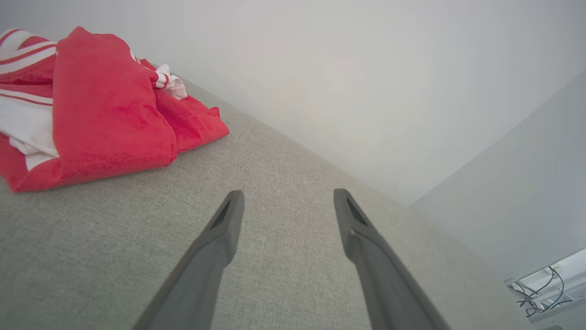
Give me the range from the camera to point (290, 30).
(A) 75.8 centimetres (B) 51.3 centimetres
B

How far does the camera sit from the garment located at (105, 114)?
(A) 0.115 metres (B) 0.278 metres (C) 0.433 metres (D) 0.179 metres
D

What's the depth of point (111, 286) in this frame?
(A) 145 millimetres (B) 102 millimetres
A

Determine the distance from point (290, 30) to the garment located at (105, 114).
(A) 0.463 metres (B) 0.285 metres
A

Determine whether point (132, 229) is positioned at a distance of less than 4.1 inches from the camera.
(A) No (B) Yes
A

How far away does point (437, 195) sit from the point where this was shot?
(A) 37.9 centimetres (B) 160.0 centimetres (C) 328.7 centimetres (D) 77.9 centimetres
D

